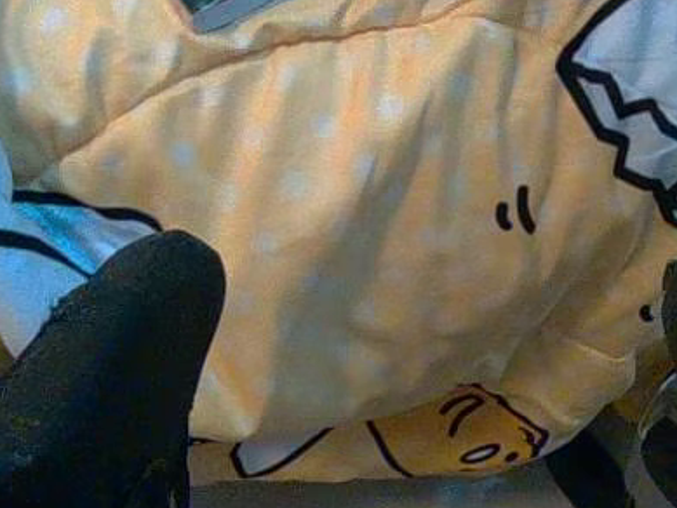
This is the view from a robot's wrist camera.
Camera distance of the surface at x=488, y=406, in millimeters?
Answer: roughly 524 millimeters
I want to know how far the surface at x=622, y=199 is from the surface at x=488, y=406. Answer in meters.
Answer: roughly 0.249 meters
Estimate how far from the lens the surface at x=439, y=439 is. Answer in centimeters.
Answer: roughly 55.0 centimeters
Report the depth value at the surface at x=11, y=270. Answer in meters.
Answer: roughly 0.267 meters
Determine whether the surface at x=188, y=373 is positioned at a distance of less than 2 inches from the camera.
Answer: no
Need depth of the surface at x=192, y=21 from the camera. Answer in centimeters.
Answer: roughly 27.1 centimeters
